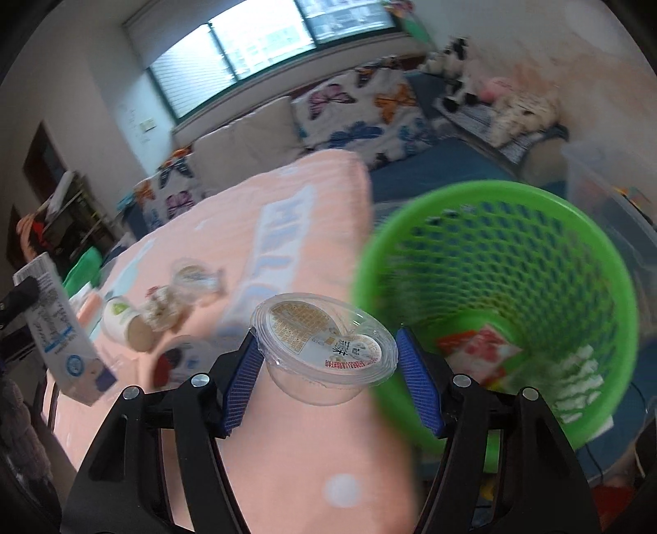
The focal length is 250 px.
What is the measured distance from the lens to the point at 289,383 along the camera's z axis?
0.336 feet

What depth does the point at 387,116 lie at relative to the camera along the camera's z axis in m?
0.946

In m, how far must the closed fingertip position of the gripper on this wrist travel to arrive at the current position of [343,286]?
0.100

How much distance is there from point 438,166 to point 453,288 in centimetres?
74.8

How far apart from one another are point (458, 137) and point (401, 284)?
1126 mm

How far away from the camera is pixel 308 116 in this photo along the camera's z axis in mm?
981

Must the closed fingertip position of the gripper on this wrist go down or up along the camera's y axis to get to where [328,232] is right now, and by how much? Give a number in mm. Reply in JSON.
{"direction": "up", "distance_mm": 75}

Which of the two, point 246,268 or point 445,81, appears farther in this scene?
point 445,81

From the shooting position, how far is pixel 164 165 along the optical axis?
1261 millimetres

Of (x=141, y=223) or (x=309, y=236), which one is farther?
(x=141, y=223)

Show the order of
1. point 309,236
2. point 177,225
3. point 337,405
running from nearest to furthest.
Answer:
point 337,405
point 309,236
point 177,225

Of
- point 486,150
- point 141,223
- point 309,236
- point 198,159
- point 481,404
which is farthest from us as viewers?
point 141,223

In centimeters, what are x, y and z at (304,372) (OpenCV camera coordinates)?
(-1.1, 4.3, 9.4)

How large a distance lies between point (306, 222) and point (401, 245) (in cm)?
13.7

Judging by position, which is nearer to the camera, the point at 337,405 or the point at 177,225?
the point at 337,405

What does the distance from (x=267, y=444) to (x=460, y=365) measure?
0.854 feet

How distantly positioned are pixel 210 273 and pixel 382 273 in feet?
0.710

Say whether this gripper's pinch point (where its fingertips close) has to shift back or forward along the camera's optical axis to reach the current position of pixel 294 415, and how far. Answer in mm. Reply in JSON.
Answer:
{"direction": "forward", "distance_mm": 30}

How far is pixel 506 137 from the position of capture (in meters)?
0.588

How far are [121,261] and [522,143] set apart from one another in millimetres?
1328

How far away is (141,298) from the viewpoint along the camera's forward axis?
38.2 centimetres

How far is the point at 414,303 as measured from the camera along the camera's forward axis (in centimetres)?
31.2

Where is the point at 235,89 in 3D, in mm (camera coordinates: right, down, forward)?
(-738, -1350, 1501)

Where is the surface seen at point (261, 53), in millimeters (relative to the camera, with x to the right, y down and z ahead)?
(-543, -1665, 1409)

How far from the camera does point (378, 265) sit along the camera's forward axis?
0.701 feet

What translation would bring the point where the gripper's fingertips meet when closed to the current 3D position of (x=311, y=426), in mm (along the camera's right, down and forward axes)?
(-14, 75, 20)

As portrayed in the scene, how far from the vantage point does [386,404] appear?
13.9cm
